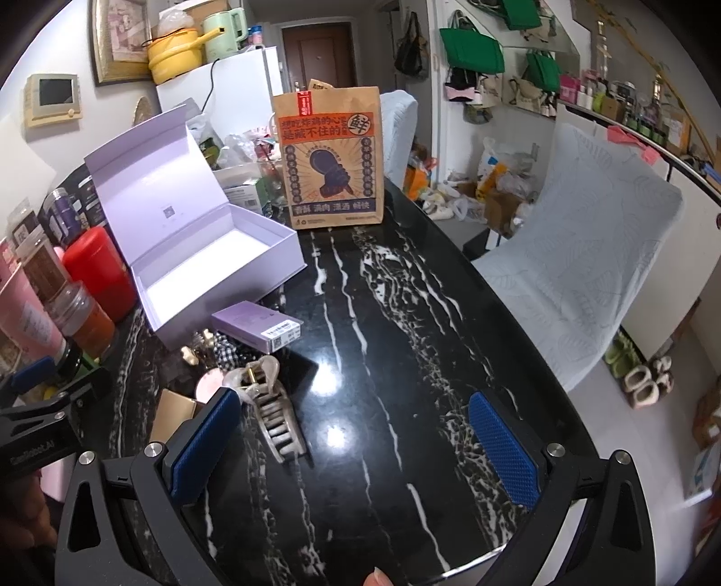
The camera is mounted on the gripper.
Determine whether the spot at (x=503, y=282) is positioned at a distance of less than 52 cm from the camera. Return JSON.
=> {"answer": false}
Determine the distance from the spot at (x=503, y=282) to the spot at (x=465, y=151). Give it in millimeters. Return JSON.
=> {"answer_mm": 1670}
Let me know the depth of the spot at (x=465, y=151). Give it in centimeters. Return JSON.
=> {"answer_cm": 182.4}
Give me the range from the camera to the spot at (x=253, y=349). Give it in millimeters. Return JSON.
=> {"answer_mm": 245}
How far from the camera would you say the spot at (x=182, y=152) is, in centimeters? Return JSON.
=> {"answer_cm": 39.9}
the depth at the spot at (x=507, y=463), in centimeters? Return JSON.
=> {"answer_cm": 7.0}
